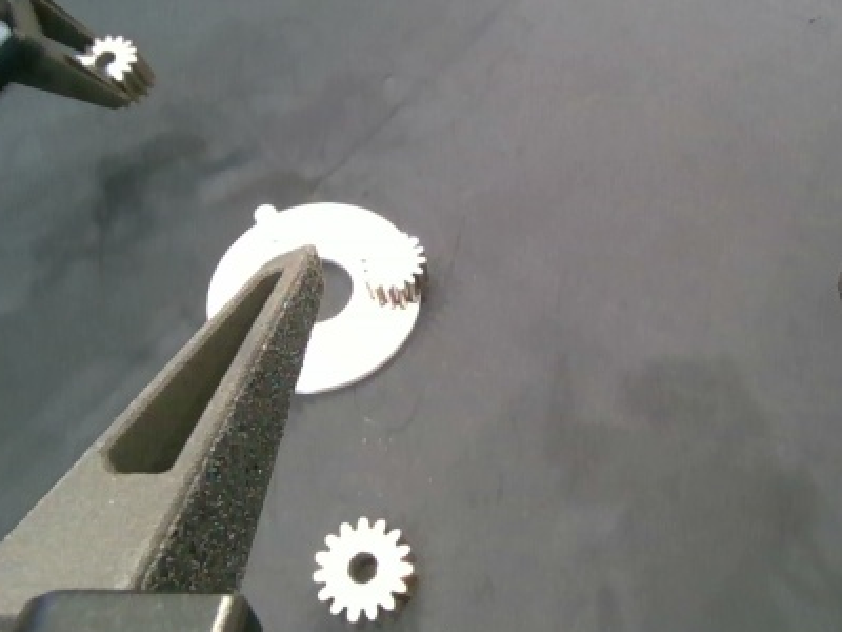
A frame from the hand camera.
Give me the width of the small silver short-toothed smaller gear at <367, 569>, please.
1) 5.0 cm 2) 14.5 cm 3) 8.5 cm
1) 5.0 cm
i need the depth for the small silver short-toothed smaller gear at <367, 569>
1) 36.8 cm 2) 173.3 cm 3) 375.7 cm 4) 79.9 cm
1) 36.8 cm
